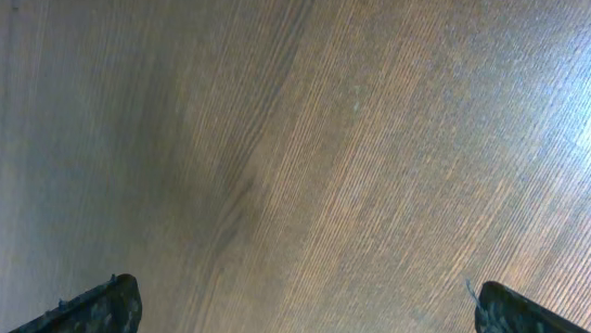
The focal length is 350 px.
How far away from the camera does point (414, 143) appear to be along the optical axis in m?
0.271

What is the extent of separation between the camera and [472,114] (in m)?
0.254

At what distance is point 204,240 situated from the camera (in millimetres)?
351

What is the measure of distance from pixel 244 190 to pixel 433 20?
8.29 inches

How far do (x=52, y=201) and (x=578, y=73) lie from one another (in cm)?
51.9

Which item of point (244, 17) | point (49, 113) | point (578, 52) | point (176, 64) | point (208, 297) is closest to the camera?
point (578, 52)

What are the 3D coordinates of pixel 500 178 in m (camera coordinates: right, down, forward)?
(0.152, 0.009, 0.254)

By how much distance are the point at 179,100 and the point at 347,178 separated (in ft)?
0.576

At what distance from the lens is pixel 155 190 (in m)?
0.363

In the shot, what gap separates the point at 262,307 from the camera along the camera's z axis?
1.113ft

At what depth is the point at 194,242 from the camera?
35.5cm

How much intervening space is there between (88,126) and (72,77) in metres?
0.054

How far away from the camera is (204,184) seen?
0.342 metres

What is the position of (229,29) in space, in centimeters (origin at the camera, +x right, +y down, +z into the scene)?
(-5.8, -12.0, 31.1)

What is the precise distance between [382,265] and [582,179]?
6.26 inches

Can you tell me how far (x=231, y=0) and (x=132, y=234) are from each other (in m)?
0.258

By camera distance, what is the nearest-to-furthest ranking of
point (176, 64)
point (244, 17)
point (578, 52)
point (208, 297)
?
point (578, 52), point (244, 17), point (176, 64), point (208, 297)

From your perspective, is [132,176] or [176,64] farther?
[132,176]

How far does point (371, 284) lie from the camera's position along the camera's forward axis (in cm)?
29.9

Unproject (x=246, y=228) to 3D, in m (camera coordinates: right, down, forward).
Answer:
(-0.045, 0.058, 0.333)

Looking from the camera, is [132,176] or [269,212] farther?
[132,176]

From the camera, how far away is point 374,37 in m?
0.270

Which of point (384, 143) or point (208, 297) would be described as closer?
point (384, 143)
